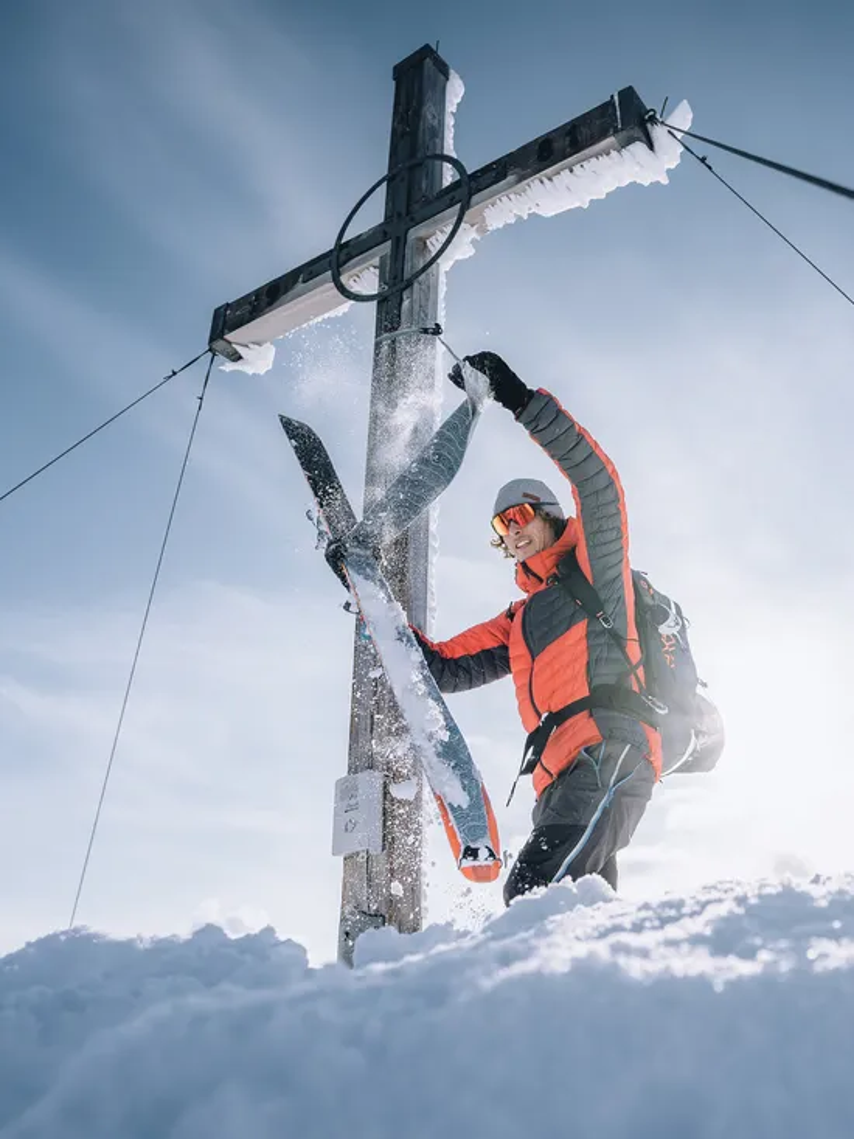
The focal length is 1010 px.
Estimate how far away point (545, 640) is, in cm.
297.8
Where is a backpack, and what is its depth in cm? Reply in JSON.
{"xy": [660, 670], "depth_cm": 290.6}
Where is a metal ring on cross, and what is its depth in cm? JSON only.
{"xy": [430, 260], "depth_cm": 374.2}
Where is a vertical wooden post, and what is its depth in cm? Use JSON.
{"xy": [407, 557], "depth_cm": 335.1}
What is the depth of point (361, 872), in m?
2.950
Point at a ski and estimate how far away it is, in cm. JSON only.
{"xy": [396, 630], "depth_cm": 314.8}
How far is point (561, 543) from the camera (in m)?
3.120
